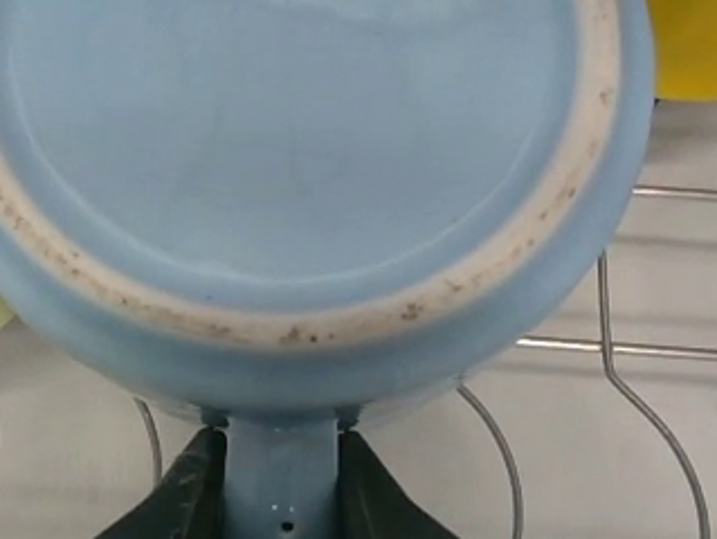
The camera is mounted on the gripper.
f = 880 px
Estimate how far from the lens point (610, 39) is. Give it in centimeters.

12.3 centimeters

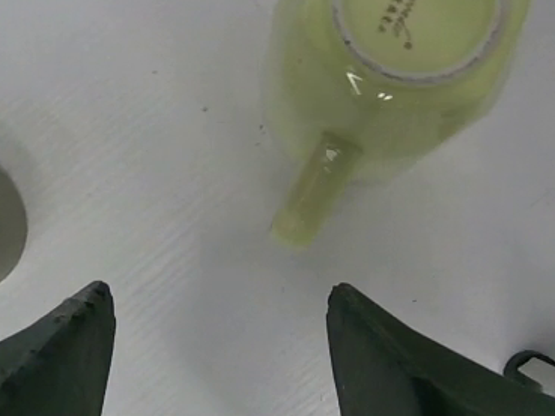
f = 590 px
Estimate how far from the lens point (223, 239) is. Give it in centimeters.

26.9 centimeters

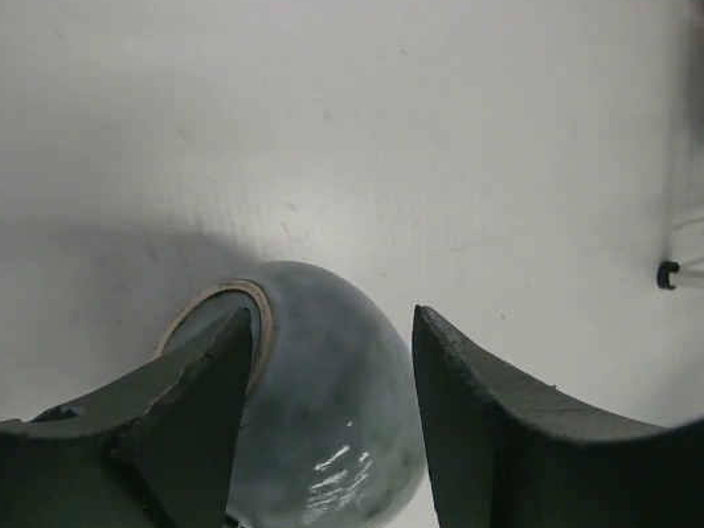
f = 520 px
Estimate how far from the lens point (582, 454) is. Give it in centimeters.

4.8 centimeters

